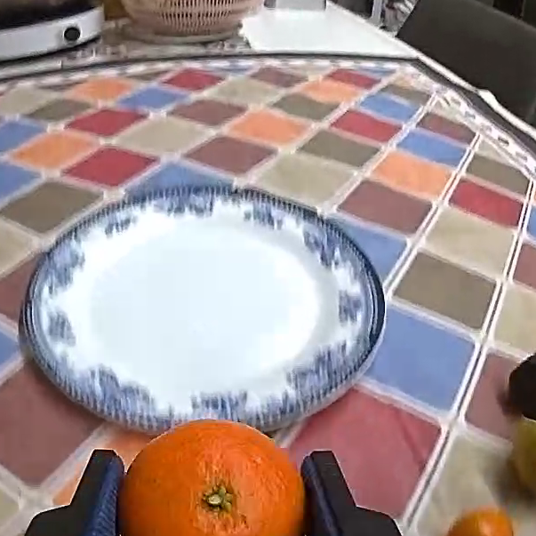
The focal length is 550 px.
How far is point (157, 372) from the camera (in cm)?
29.4
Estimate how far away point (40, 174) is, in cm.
46.2
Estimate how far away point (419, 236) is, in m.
0.400
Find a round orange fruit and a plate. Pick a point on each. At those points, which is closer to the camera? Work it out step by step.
Round orange fruit: pixel (210, 499), depth ≈ 9.4 cm
Plate: pixel (175, 306), depth ≈ 33.6 cm
Compare the depths: 9.4 < 33.6
Closer: round orange fruit
